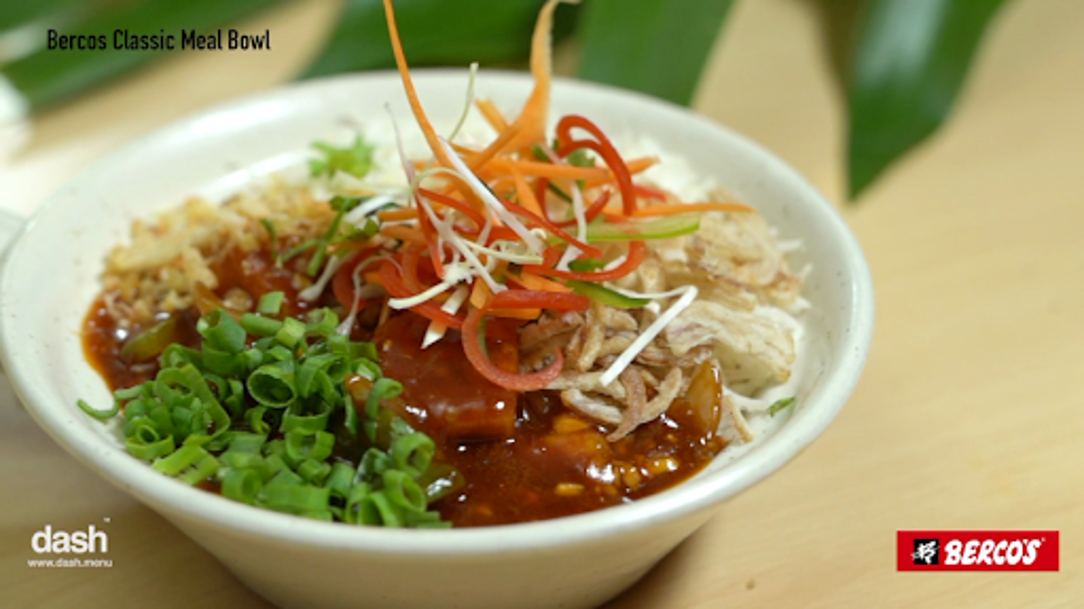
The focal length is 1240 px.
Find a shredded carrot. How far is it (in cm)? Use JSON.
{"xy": [691, 208], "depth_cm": 25.4}
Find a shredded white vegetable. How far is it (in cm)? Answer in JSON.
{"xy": [492, 201], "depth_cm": 23.3}
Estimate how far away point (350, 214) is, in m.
0.260
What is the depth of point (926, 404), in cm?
28.4
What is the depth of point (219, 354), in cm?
22.6
